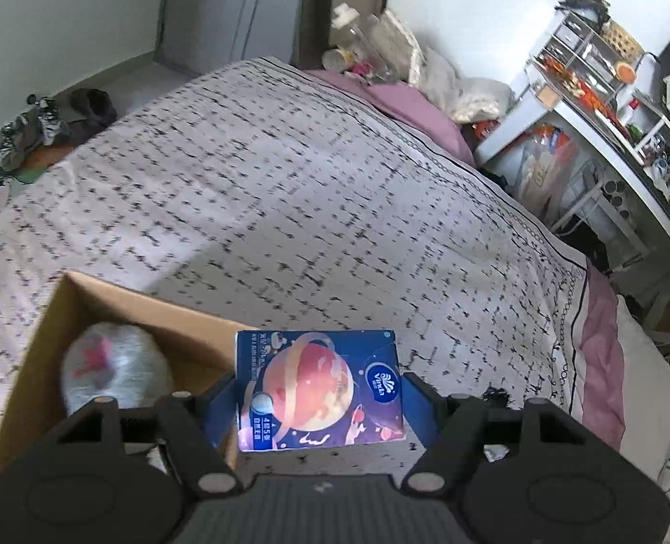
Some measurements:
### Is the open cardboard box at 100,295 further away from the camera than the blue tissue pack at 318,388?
Yep.

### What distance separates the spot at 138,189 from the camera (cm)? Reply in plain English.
The distance from the camera to the spot at 138,189 is 36.0 centimetres.

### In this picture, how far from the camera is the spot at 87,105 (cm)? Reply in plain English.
The spot at 87,105 lies at roughly 94.0 centimetres from the camera.

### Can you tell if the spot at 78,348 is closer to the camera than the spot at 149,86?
Yep.

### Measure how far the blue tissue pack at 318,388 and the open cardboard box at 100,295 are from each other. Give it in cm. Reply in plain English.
Going straight from the blue tissue pack at 318,388 to the open cardboard box at 100,295 covers 17.6 centimetres.

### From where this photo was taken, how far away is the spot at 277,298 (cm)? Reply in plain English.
Along the camera's viewing axis, the spot at 277,298 is 34.0 centimetres out.

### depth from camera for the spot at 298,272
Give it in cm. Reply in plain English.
From where the picture was taken, the spot at 298,272 is about 36.2 centimetres away.

